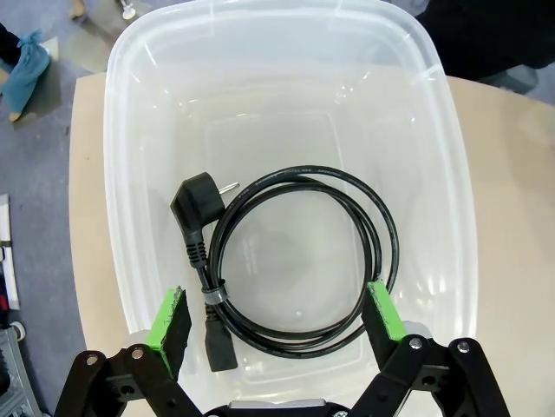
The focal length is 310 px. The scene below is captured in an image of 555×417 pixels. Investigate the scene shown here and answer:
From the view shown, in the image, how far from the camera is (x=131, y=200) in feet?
0.524

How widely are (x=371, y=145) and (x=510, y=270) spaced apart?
0.251 m

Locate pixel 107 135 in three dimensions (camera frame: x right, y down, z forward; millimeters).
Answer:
(-91, -42, 147)

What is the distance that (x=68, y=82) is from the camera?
41.02 inches

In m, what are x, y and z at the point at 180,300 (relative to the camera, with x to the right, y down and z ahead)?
(-0.043, 0.038, 0.131)

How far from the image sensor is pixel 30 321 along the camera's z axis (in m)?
1.005

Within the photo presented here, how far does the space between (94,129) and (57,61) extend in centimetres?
126.2

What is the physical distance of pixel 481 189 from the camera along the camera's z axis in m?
0.308

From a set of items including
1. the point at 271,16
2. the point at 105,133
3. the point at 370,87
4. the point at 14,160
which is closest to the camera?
the point at 105,133

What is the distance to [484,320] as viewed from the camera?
0.310 metres

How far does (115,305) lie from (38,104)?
4.239ft

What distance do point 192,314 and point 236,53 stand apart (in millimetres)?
212

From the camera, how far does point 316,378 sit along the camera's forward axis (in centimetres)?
27.8

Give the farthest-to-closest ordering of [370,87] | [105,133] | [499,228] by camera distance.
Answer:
[499,228] > [370,87] > [105,133]

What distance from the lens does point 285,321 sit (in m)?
0.268

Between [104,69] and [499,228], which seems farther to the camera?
[104,69]

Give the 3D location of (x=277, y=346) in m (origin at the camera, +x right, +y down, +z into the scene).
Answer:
(-0.001, 0.110, 0.248)

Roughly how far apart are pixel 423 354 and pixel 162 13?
0.211m

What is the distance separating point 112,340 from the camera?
0.256m

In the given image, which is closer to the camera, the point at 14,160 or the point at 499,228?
the point at 499,228

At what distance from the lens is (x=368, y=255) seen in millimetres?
262

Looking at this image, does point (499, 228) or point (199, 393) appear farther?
point (499, 228)

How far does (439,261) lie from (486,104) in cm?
24.1
